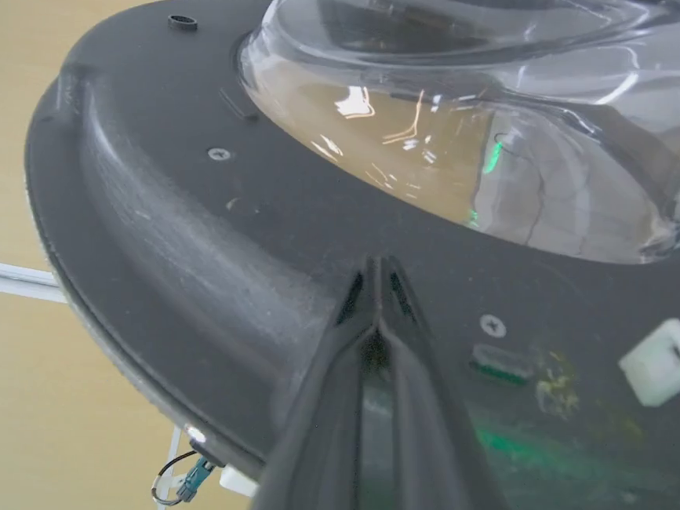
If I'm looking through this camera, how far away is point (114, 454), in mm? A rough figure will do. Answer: 1114 millimeters
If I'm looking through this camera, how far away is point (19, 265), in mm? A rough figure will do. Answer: 1041 millimeters
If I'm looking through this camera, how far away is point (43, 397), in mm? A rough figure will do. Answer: 1080 millimeters
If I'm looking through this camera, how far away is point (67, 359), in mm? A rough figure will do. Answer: 1080 millimeters
